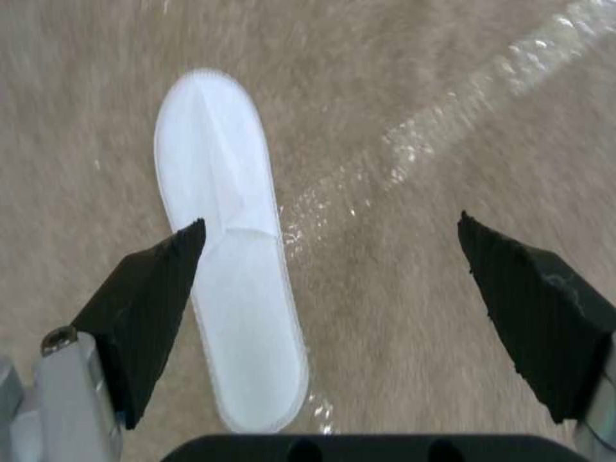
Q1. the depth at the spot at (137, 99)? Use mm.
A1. Around 285 millimeters.

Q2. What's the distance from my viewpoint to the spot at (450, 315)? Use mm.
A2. Around 322 millimeters.

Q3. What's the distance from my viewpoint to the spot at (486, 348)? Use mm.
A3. Around 319 millimeters.

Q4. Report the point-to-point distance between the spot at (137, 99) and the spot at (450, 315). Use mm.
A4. Around 344 millimeters.

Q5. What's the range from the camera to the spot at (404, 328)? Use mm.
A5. Around 320 millimeters.

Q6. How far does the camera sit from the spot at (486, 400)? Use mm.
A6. Around 305 millimeters.

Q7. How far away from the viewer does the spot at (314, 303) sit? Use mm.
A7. Around 307 millimeters.

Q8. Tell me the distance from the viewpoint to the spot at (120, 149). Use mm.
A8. Around 284 millimeters.

